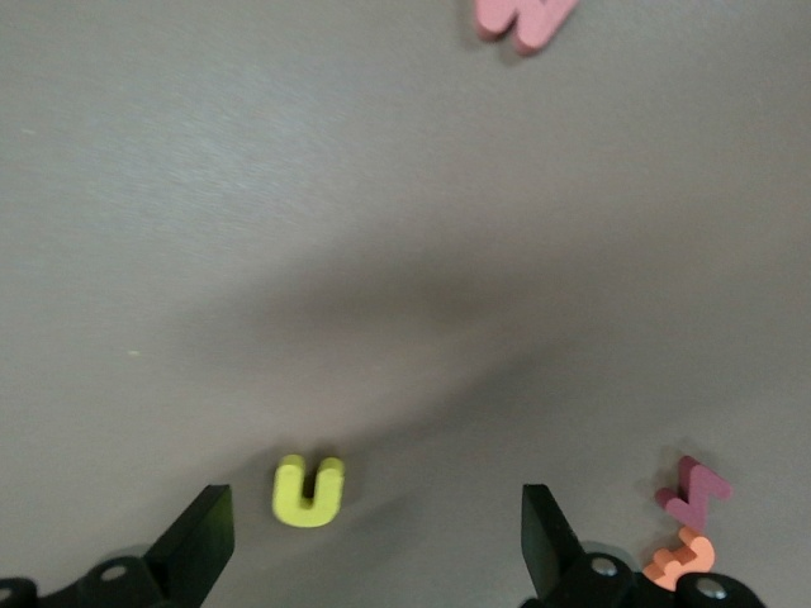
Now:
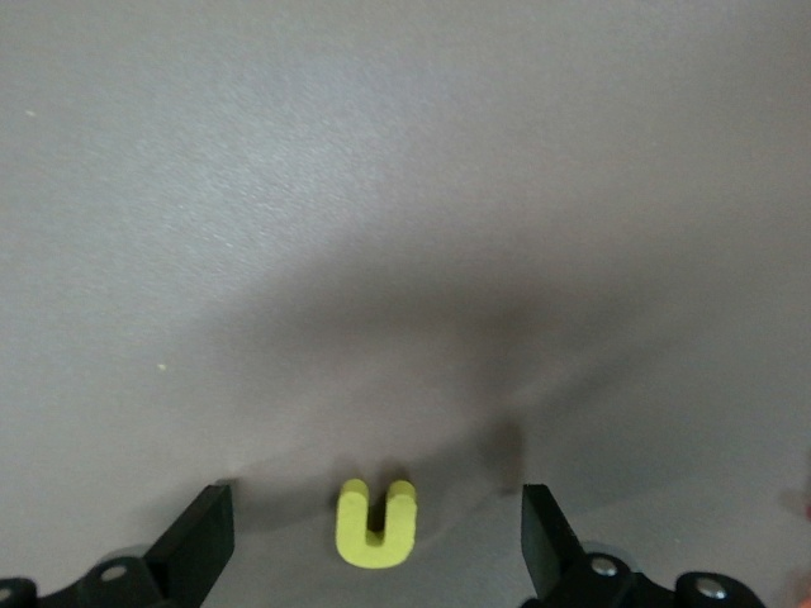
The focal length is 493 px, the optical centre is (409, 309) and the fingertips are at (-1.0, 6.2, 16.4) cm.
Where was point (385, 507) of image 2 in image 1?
[316, 478]
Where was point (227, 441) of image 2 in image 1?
[184, 419]
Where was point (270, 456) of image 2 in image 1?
[221, 432]
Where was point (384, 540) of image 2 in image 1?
[314, 505]
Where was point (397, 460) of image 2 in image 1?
[329, 440]
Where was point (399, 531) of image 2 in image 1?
[327, 498]
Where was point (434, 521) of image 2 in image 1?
[356, 491]
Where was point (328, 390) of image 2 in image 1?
[280, 378]
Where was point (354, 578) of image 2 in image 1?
[286, 534]
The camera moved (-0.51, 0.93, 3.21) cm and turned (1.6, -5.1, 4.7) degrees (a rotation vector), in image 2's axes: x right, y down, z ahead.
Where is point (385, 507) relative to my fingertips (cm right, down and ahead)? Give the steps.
Same point in image 1: (316, 478)
Lens distortion: small
Without the rotation = (316, 478) rotated by (-1.6, 5.1, -4.7) degrees = (375, 497)
Disparity in x = 375 - 385 = -10 px
Pixels from centre = 375 - 409 = -34 px
Depth = (focal length * move right - pixels from centre * move ahead) / disparity = (493 * (-0.51) - (-34) * 3.21) / (-10) = (-251.43 - (-109.14)) / (-10) = -142.29 / (-10) = 14.2 cm
Right of the camera = (x - centre x) * depth / focal length = (385 - 409) * 14.2 / 493 = -0.7 cm
Down from the camera = (y - centre y) * depth / focal length = (507 - 309) * 14.2 / 493 = 5.7 cm
From the fingertips = (right, down, depth) - fingertips = (-0.7, 5.7, 14.2) - (-1.0, 6.2, 16.4) = (0.3, -0.5, -2.2) cm
Between the fingers? yes
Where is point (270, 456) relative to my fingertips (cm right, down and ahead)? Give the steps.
Same point in image 1: (221, 432)
Lens distortion: small
Without the rotation = (221, 432) rotated by (-1.6, 5.1, -4.7) degrees = (279, 456)
Disparity in x = 279 - 270 = 9 px, too small to triangulate
Depth: about 14.6 cm
Right of the camera = (x - centre x) * depth / focal length = (270 - 409) * 14.6 / 493 = -4.1 cm
Down from the camera = (y - centre y) * depth / focal length = (456 - 309) * 14.6 / 493 = 4.4 cm
From the fingertips = (right, down, depth) - fingertips = (-4.1, 4.4, 14.6) - (-1.0, 6.2, 16.4) = (-3.1, -1.8, -1.8) cm
Between the fingers? no
